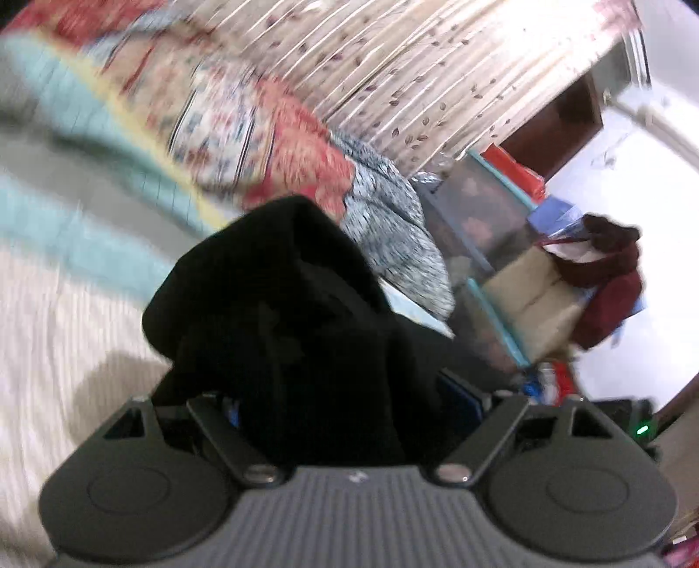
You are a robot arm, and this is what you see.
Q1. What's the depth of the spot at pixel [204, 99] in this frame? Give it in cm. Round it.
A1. 42 cm or so.

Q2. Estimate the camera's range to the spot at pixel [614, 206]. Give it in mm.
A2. It's about 1415 mm away.

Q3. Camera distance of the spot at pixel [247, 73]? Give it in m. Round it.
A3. 0.59 m.

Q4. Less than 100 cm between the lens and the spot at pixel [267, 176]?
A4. Yes.

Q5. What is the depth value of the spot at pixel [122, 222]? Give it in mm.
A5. 324 mm, roughly.

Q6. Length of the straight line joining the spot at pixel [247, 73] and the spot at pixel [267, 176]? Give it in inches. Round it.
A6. I'd say 14 in.

